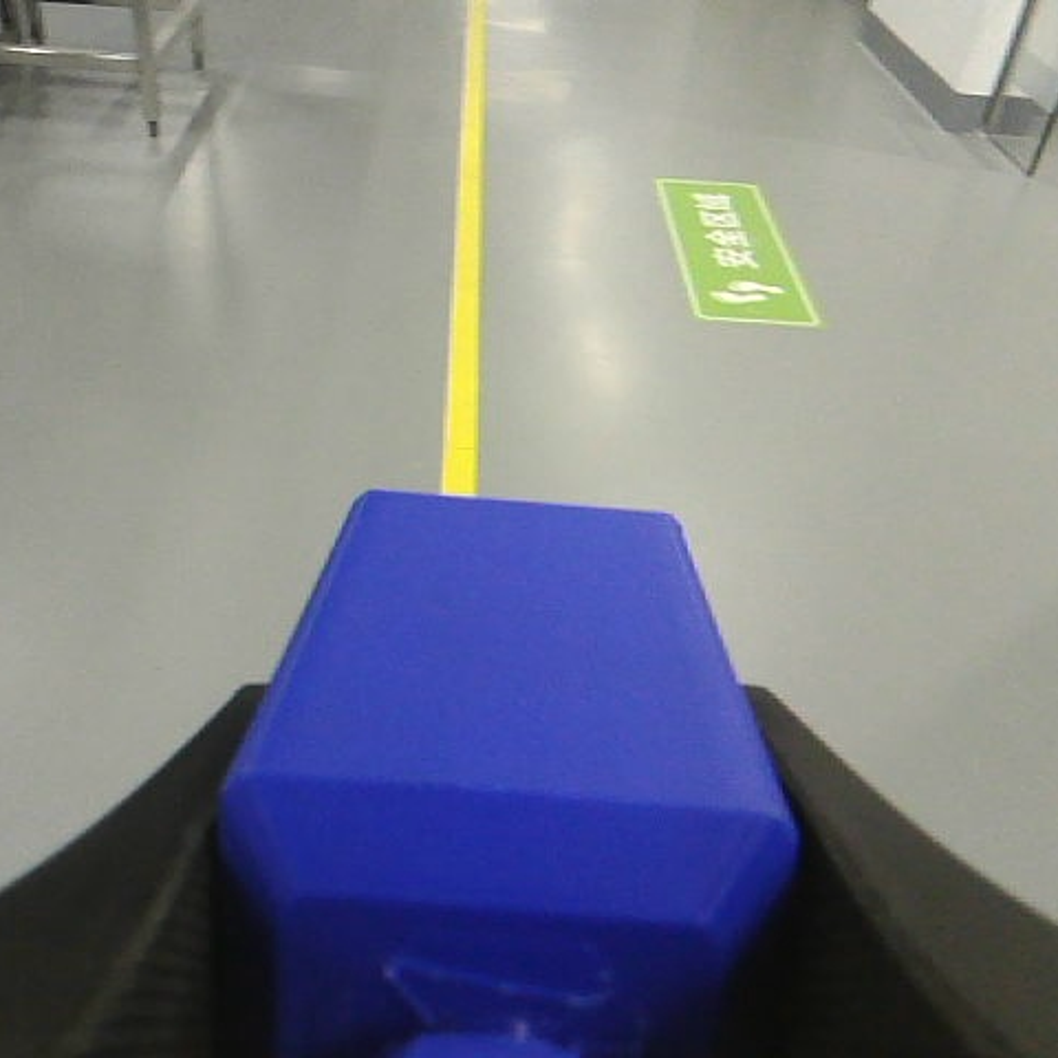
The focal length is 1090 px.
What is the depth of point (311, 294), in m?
2.258
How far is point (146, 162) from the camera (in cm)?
272.2
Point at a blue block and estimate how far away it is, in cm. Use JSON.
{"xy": [505, 821], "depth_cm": 8.7}
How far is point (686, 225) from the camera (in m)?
2.702
